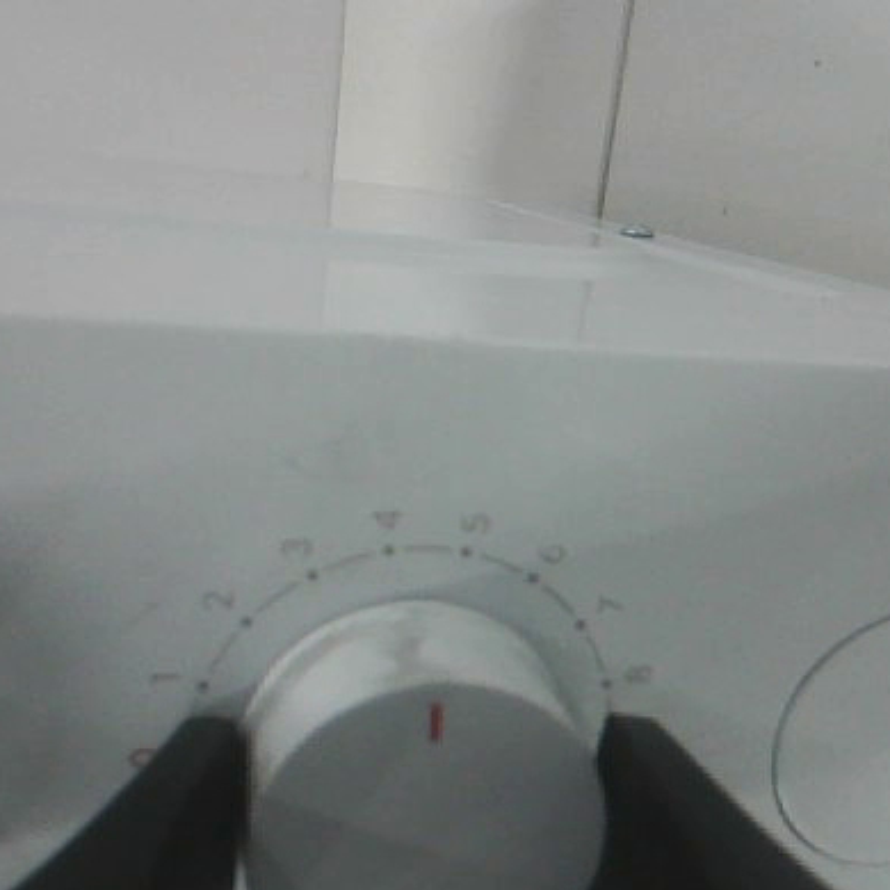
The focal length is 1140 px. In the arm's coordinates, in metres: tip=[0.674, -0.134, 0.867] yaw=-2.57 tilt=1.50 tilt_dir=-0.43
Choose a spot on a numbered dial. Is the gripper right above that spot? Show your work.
Numbered dial: at (418, 811)
Where the gripper would land: (415, 803)
Gap right in the image ≈ 0.011 m
Gap up in the image ≈ -0.006 m
Image right, in the arm's axes = (cos(yaw), sin(yaw)) = (cos(-2.57), sin(-2.57)) = (-0.841, -0.541)
Image up, in the arm's axes = (-sin(yaw), cos(yaw)) = (0.541, -0.841)
Move = gap right × image right + gap up × image up = 0.011 × (-0.841, -0.541) + (-0.006) × (0.541, -0.841) = (-0.012, -0.001) m
New position = tip + move = (0.674, -0.134) + (-0.012, -0.001) = (0.662, -0.135) m
Length of the move = √((-0.012)² + (-0.001)²) = 0.012 m
Lined up (within 0.02 m)? 0.012 < 0.02, so yes
